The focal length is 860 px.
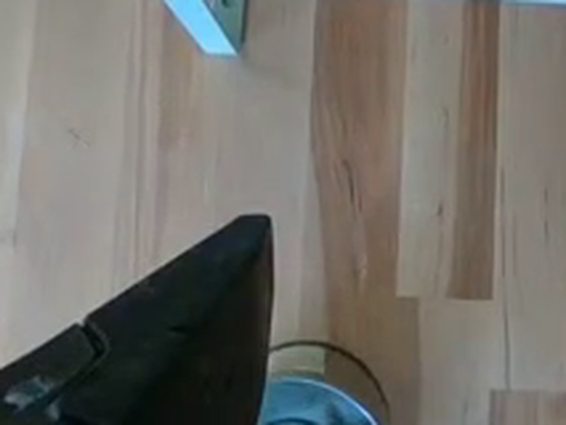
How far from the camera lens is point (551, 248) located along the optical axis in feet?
1.297

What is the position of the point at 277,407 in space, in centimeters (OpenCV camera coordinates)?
(-0.1, 6.9, 31.9)

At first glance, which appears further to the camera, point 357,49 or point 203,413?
point 357,49

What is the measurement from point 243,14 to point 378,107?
7.9cm

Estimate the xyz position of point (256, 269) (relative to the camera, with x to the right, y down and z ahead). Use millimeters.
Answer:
(-3, 6, 96)

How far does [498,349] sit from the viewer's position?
397 millimetres

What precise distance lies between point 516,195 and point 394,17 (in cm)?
10.3

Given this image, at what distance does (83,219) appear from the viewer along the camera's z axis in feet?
1.368

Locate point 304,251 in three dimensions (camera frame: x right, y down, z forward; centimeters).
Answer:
(1.1, 1.7, 40.7)

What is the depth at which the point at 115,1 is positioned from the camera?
418 mm

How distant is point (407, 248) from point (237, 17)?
0.446 ft

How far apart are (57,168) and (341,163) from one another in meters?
0.134

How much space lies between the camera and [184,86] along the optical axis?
41.4 cm

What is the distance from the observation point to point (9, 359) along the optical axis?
41.9 centimetres

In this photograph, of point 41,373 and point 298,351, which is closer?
point 41,373

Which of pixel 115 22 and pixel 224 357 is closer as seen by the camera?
pixel 224 357

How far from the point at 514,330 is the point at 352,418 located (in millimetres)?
117

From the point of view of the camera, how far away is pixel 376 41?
0.406 meters

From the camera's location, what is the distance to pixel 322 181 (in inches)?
16.01

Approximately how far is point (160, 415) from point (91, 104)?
36.4 cm

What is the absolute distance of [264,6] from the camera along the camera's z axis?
41.2 cm
